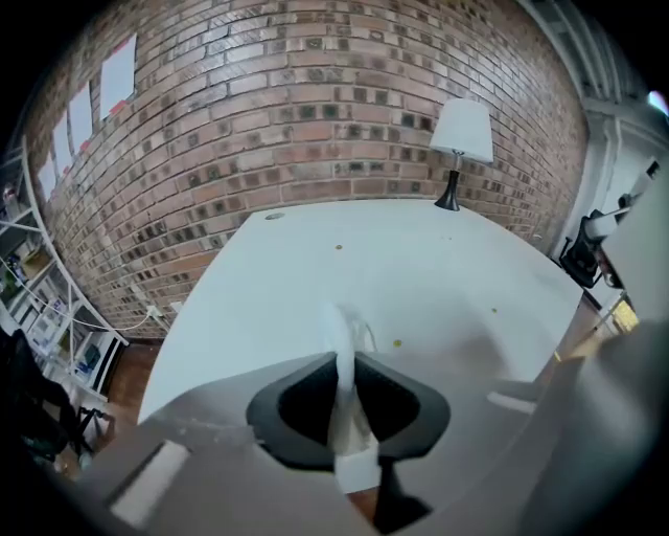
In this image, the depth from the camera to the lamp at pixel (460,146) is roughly 30.7 centimetres.
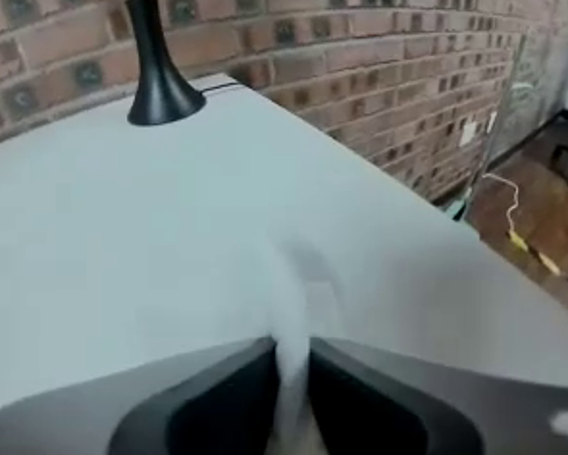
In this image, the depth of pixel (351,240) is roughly 17.1 centimetres.
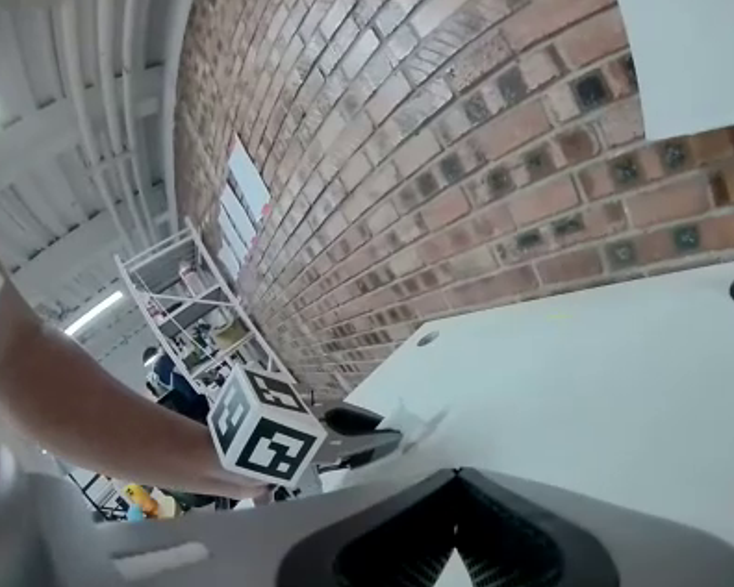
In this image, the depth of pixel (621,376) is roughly 18.7 centimetres.
